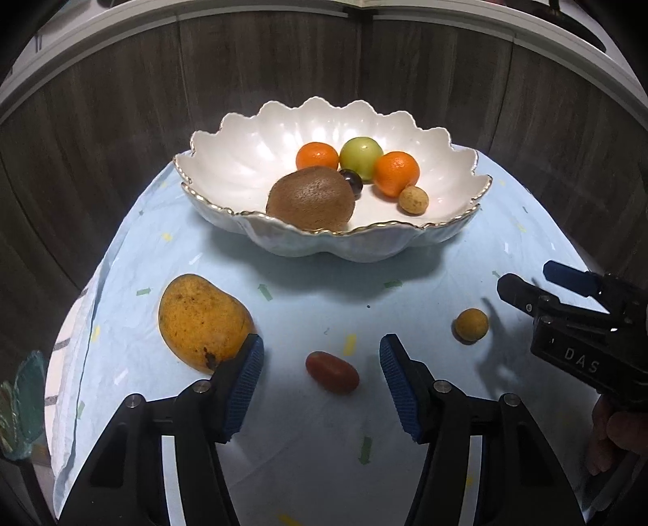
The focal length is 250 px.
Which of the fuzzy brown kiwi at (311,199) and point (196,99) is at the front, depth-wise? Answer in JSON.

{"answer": "fuzzy brown kiwi at (311,199)"}

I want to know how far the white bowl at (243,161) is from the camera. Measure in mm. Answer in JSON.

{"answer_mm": 251}

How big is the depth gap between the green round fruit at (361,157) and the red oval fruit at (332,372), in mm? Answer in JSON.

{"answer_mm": 103}

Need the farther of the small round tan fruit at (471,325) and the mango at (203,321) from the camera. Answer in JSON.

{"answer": "small round tan fruit"}

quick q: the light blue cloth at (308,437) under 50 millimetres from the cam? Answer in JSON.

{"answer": false}

